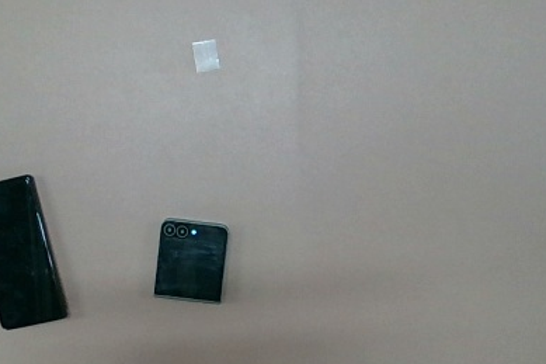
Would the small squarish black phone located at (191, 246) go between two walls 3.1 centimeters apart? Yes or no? No
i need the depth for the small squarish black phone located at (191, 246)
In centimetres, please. 57.7 centimeters or so.
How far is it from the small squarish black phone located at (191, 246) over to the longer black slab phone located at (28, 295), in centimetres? I'd say 18.5 centimeters.
